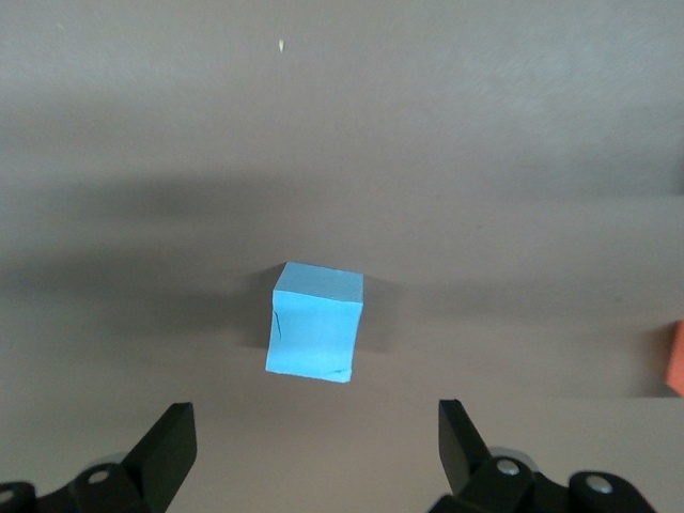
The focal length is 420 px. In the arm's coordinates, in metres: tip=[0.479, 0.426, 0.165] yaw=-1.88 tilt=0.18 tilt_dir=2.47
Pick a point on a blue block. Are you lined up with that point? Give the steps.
Blue block: pixel (316, 299)
Going straight down, the gripper lands at: (336, 306)
Offset right in the image ≈ -0.013 m
Offset up in the image ≈ 0.004 m
Image right, in the arm's axes = (cos(yaw), sin(yaw)) = (cos(-1.88), sin(-1.88)) = (-0.304, -0.953)
Image up, in the arm's axes = (-sin(yaw), cos(yaw)) = (0.953, -0.304)
Move = offset right × image right + offset up × image up = -0.013 × (-0.304, -0.953) + 0.004 × (0.953, -0.304) = (0.008, 0.011) m
New position = tip + move = (0.479, 0.426) + (0.008, 0.011) = (0.487, 0.437) m
Distance to move = √(0.008² + 0.011²) = 0.014 m
Lined up (within 0.02 m)? 0.014 < 0.02, so yes
